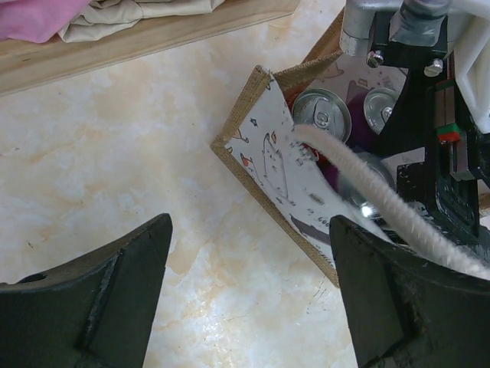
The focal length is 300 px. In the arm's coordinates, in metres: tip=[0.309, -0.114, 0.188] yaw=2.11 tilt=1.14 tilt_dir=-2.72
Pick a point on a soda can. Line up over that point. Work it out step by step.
Soda can: pixel (318, 107)
Going straight down, the gripper lands at: (213, 243)
Error right in the picture ≈ 0.070 m
Error up in the picture ≈ 0.101 m
Picture right, in the arm's axes = (cos(yaw), sin(yaw)) = (cos(2.11), sin(2.11)) = (-0.513, 0.858)
Picture up, in the arm's axes = (-sin(yaw), cos(yaw)) = (-0.858, -0.513)
Move = error right * picture right + error up * picture up = 0.070 * (-0.513, 0.858) + 0.101 * (-0.858, -0.513) = (-0.123, 0.008) m
New position = tip + move = (0.309, -0.114) + (-0.123, 0.008) = (0.186, -0.106) m
Distance to move = sqrt((-0.123)^2 + 0.008^2) = 0.123 m
Already lined up (within 0.02 m)? 0.123 >= 0.02, so no
